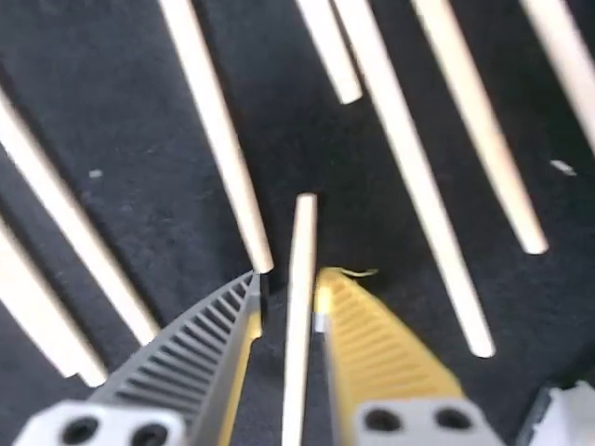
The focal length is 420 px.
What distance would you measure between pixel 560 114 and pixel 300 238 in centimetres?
7.5

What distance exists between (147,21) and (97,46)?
13 mm

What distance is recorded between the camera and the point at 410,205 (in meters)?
0.120

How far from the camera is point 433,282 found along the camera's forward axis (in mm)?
132

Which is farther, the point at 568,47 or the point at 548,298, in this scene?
the point at 548,298

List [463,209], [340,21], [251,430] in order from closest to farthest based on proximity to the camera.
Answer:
1. [340,21]
2. [463,209]
3. [251,430]

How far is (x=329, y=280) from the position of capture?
12.5 cm

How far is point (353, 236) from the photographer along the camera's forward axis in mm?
124

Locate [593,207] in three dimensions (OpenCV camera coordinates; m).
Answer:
(0.088, -0.003, 0.122)

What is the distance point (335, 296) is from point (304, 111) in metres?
0.051

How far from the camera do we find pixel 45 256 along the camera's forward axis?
0.120 meters

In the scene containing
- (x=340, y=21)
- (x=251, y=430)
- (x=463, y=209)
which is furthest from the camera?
(x=251, y=430)

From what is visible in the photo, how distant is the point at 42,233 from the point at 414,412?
0.340ft

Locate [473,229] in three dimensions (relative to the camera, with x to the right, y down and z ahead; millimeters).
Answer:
(55, 4, 124)

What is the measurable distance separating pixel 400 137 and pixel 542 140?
0.038 m

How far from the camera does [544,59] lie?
0.104m

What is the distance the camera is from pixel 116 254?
12.2 centimetres

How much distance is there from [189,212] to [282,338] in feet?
0.175

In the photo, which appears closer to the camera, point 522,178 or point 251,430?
point 522,178

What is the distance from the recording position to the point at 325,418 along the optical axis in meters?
0.158

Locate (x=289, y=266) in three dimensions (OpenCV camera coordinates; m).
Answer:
(0.001, 0.015, 0.127)

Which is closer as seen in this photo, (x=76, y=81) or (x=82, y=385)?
(x=76, y=81)

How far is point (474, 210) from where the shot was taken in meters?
0.121
